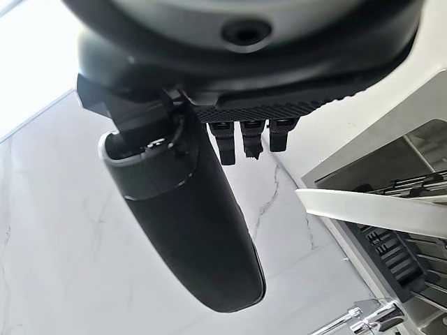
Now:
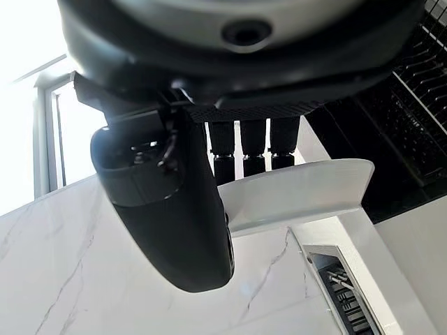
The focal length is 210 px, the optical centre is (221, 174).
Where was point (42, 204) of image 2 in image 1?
out of view
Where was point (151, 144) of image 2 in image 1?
moved
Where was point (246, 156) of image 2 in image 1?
moved
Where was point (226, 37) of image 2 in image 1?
on the gripper
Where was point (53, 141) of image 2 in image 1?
out of view
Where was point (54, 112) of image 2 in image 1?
out of view
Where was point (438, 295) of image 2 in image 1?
out of view
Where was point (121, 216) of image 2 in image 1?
on the gripper
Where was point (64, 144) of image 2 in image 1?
out of view
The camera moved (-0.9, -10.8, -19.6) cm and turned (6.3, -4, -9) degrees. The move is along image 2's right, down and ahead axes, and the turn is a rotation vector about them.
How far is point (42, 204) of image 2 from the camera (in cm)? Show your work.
In image 1: out of view, so can't triangulate
Depth ≈ 92.9 cm
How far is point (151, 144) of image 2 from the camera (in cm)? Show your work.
In image 1: it moved, so can't triangulate
Depth ≈ 5.6 cm
